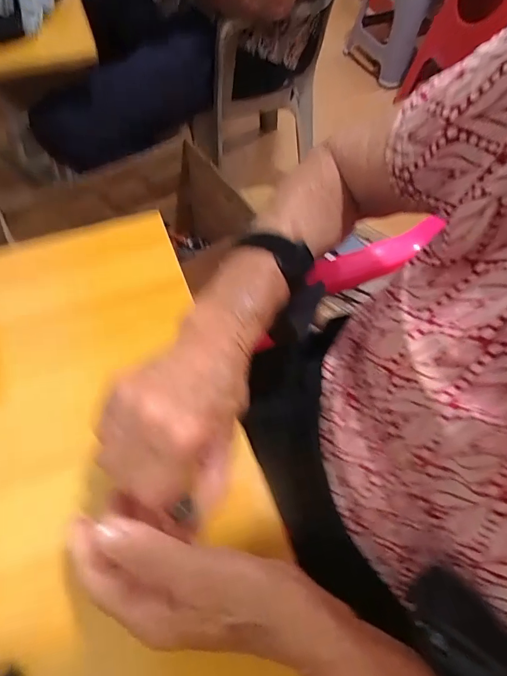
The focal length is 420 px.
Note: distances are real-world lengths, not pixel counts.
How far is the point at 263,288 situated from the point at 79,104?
778 mm

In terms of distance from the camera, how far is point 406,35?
1.477 metres

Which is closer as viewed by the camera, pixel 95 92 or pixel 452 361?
pixel 452 361

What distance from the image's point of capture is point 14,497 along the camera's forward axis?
1.053ft

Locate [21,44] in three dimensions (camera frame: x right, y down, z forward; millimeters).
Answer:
(-376, -473, 662)

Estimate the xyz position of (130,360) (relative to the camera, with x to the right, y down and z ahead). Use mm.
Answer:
(-113, 20, 379)

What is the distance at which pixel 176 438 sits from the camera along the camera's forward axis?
23.7cm

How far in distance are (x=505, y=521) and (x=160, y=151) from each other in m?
0.871

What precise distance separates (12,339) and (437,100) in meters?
0.395

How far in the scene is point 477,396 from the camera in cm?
25.4

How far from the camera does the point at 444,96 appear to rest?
269 mm

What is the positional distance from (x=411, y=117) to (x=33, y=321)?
0.366 meters

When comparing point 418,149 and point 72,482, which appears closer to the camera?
point 418,149

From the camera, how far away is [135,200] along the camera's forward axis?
0.909 meters

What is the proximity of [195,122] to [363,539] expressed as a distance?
94.1 centimetres

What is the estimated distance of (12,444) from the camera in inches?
13.21

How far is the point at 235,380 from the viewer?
0.279m

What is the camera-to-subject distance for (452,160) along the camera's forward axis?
0.884 ft

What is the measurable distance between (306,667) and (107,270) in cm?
36.5

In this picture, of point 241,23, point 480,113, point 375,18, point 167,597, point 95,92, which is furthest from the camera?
point 375,18

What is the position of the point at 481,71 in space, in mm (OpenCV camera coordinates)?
(133, -155, 245)

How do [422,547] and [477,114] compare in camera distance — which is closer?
[477,114]

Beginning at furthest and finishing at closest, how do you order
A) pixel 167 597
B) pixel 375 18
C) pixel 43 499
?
1. pixel 375 18
2. pixel 43 499
3. pixel 167 597
